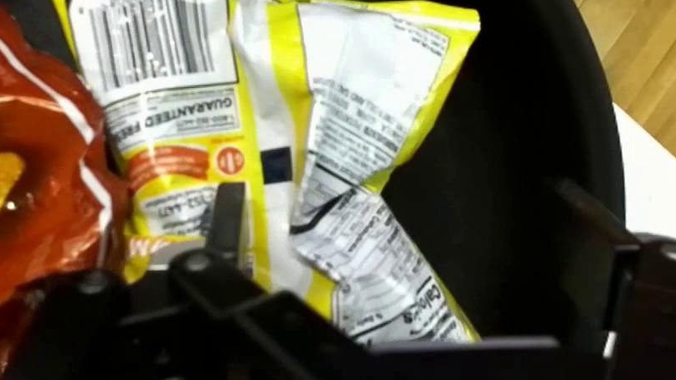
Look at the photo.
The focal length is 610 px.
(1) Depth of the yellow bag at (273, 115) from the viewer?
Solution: Approximately 0.165 m.
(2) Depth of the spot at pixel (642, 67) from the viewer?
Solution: Approximately 1.342 m.
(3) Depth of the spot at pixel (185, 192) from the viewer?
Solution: Approximately 0.160 m.
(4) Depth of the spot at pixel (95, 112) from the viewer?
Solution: Approximately 0.154 m.
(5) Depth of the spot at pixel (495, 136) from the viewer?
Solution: Approximately 0.239 m.
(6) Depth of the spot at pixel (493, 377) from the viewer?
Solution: Approximately 0.087 m.
